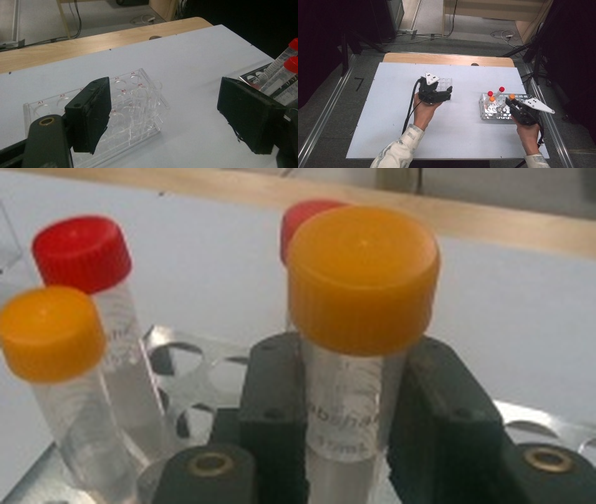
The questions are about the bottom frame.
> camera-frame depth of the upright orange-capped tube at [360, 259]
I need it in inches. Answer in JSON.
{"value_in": 2.8}
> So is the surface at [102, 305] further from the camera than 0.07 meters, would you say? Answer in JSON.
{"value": true}
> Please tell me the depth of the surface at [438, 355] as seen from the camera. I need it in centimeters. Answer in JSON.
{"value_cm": 9.1}
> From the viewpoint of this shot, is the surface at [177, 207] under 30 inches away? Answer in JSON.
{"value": true}
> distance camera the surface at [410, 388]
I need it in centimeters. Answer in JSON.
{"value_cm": 8.6}
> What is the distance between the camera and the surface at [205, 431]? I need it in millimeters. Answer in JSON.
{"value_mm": 161}
